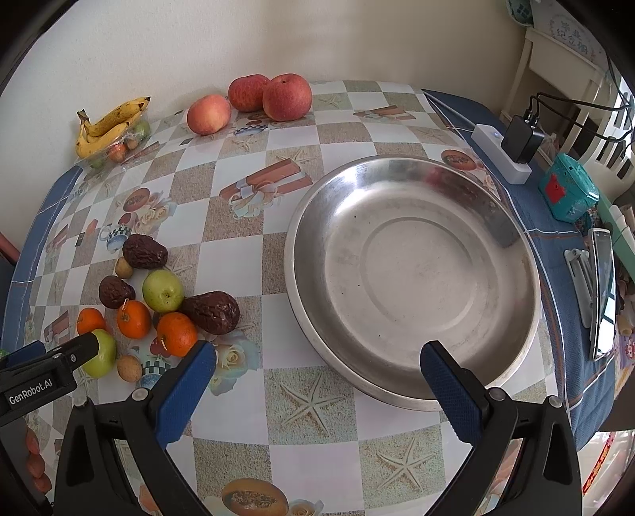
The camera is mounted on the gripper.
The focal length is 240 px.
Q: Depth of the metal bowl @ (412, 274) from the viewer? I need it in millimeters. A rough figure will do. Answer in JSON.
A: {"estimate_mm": 202}
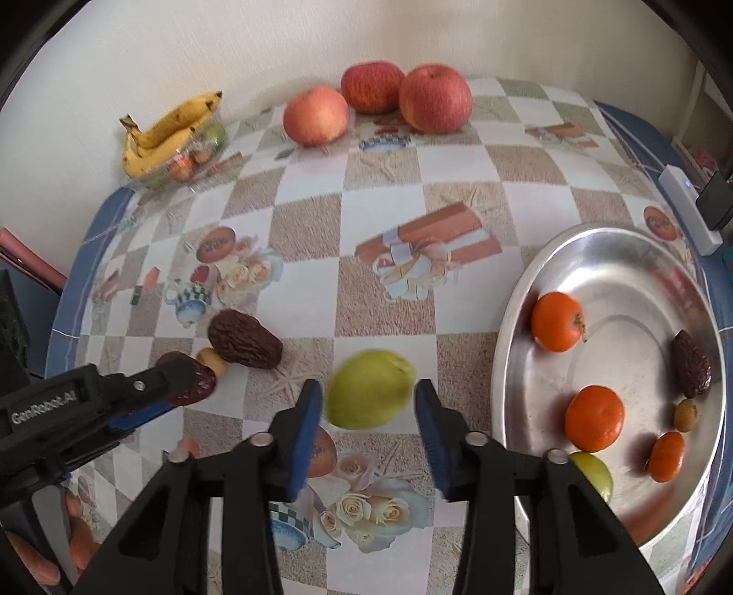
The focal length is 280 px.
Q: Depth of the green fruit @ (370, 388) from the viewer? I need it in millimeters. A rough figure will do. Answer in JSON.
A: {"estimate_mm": 128}
